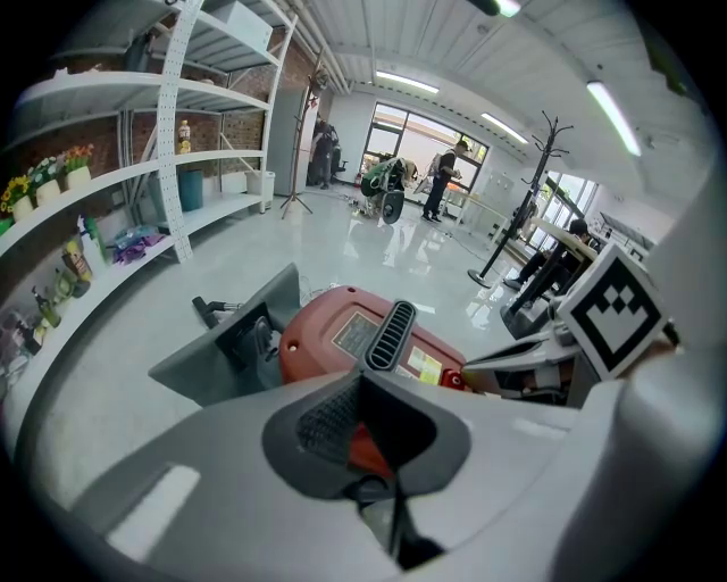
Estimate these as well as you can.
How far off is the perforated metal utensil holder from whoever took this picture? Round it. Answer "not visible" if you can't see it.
not visible

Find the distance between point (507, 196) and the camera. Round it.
367 cm

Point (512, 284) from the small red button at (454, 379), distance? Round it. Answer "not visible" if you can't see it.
223 cm

